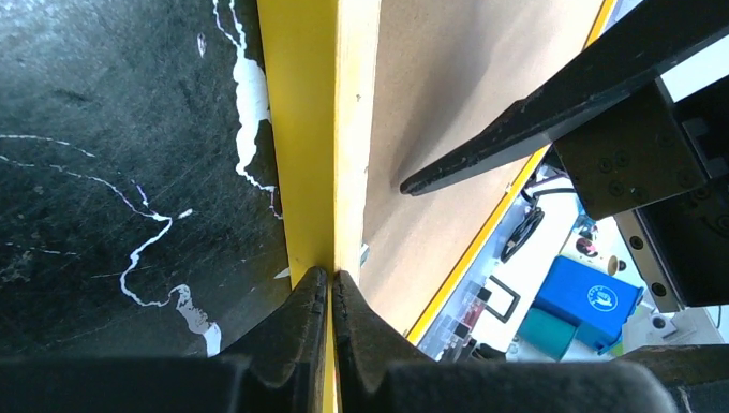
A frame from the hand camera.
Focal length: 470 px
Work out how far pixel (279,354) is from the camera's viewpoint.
7.8 cm
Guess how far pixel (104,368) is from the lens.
3.2 cm
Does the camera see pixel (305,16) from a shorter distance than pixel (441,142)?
Yes
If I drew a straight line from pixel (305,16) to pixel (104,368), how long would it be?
7.3 cm
